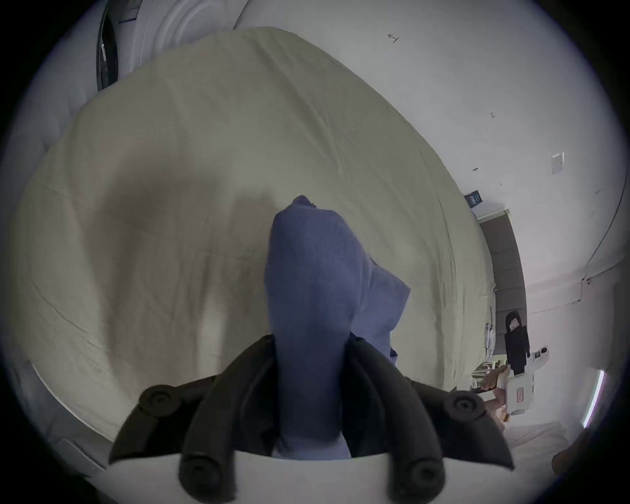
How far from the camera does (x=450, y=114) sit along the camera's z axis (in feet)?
2.031

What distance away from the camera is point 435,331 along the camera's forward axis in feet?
1.001

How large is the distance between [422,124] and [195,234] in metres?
1.140

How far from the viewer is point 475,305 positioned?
0.564m

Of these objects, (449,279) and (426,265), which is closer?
(426,265)

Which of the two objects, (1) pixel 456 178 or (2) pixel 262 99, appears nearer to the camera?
(2) pixel 262 99

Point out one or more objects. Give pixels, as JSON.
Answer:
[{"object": "blue cloth", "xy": [307, 307]}]

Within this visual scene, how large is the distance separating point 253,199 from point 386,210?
0.694ft

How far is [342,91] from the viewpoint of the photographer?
35.9cm

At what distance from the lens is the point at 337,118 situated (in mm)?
287

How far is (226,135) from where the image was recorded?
160 millimetres

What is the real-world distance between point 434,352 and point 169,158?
501 millimetres

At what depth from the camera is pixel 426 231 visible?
1.184 ft

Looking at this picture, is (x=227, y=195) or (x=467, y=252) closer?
(x=227, y=195)

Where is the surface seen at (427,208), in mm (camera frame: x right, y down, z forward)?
(283, -113, 407)

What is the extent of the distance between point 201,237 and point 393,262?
9.70 inches

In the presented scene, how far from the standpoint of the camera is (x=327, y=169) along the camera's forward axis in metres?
0.229

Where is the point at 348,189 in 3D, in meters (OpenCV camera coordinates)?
(0.045, -0.086, 0.241)
